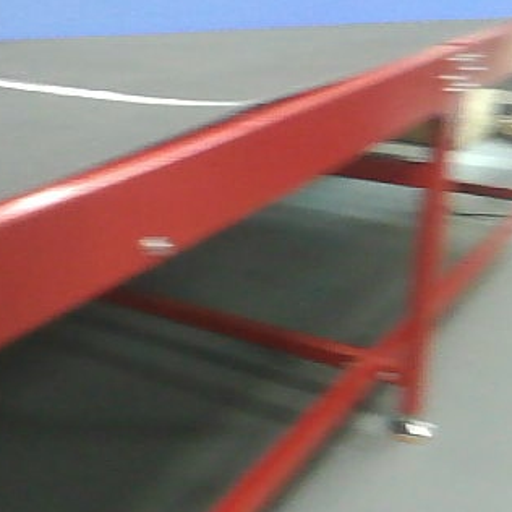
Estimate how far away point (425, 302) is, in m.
1.519
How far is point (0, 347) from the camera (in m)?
0.586
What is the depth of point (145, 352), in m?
2.043
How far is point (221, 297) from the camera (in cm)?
229.1
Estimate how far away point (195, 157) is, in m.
0.761
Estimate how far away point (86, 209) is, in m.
0.638
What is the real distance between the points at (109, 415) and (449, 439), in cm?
73.7
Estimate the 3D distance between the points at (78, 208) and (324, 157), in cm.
43.6
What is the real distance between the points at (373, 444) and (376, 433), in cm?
4.7
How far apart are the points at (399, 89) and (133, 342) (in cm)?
112.4
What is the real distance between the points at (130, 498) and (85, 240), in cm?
94.8
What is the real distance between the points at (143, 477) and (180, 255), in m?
0.897
